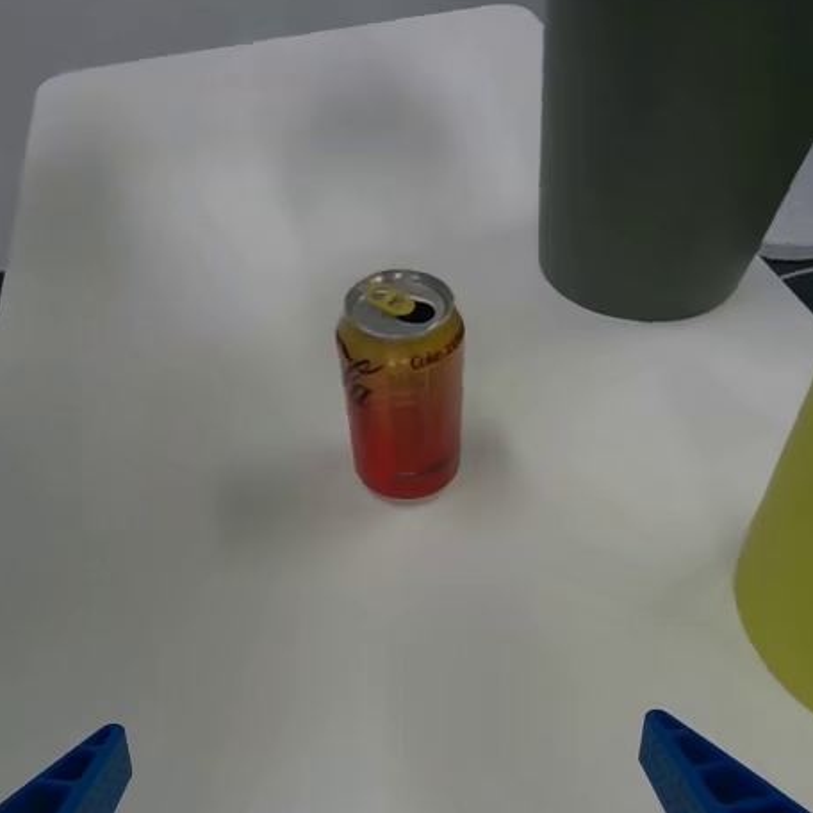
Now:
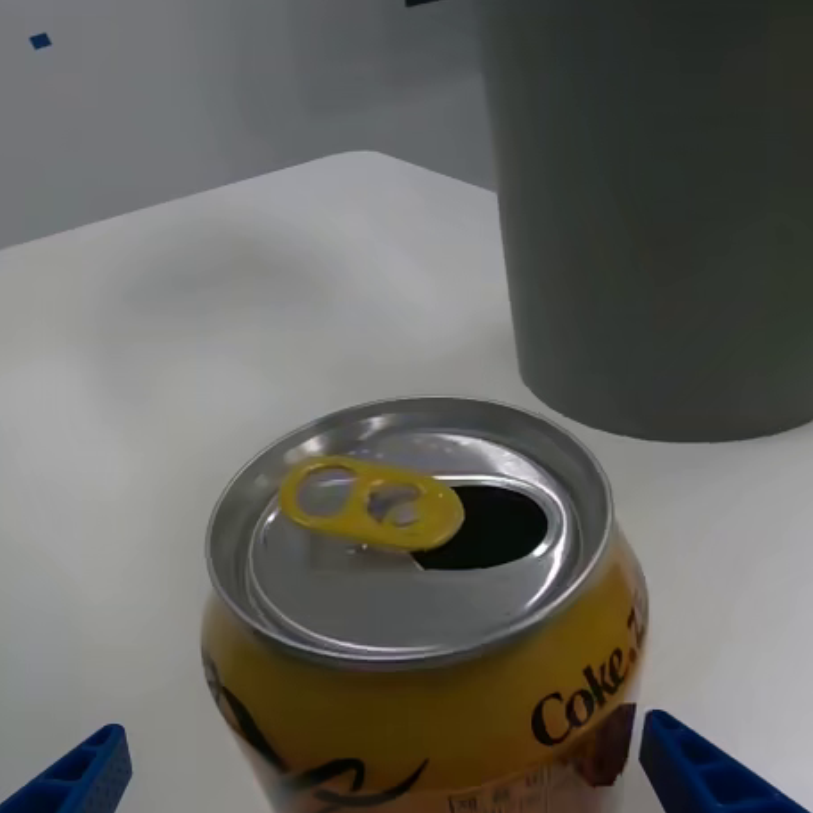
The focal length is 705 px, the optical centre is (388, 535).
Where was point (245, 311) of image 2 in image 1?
[385, 157]
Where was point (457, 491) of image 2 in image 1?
[417, 301]
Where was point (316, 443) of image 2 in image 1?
[379, 278]
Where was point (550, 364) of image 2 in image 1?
[551, 250]
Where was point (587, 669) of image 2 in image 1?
[428, 352]
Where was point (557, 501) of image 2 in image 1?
[442, 310]
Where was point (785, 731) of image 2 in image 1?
[568, 452]
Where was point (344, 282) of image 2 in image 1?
[460, 149]
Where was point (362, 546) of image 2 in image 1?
[384, 311]
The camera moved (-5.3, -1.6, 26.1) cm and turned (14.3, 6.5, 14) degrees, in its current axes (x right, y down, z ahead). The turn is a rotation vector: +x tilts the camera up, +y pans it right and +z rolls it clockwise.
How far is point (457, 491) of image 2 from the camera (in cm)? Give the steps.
Match in image 1: (417, 301)
Lens distortion: small
With the camera's turn undone = (417, 301) rotated by (-14.3, -6.5, -14) degrees = (304, 492)
Shift in x = 304 - 457 = -153 px
Pixels from centre = 304 - 388 = -84 px
Depth = (focal length × move right - pixels from centre × move ahead) / shift = (705 × (-5.3) - (-84) × 26.1) / (-153) = (-3736.5 - (-2192.4)) / (-153) = -1544.1 / (-153) = 10.1 cm
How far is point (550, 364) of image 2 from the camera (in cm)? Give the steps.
Match in image 1: (551, 250)
Lens distortion: small
With the camera's turn undone = (551, 250) rotated by (-14.3, -6.5, -14) degrees = (414, 422)
Shift in x = 414 - 550 = -136 px
Pixels from centre = 414 - 388 = 26 px
Depth = (focal length × move right - pixels from centre × move ahead) / shift = (705 × (-5.3) - 26 × 26.1) / (-136) = (-3736.5 - 678.6) / (-136) = -4415.1 / (-136) = 32.5 cm
